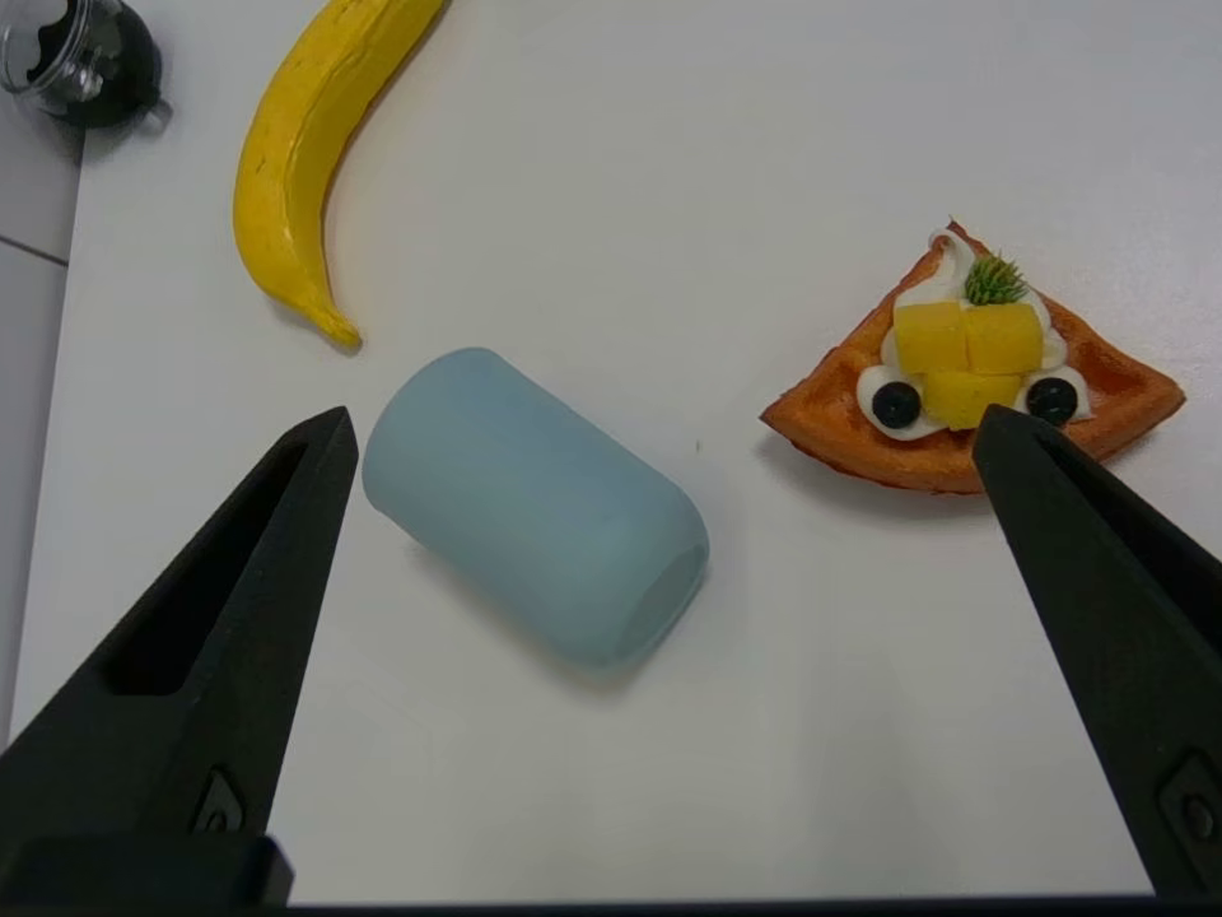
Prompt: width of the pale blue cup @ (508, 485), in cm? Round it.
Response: 7 centimeters

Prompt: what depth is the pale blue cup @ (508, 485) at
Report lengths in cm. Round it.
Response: 25 centimeters

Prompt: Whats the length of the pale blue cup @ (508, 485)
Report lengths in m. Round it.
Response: 0.12 meters

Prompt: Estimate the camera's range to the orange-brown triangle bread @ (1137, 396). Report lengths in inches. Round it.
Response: 9 inches

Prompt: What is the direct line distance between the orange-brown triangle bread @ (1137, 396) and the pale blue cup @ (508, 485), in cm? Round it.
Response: 18 centimeters

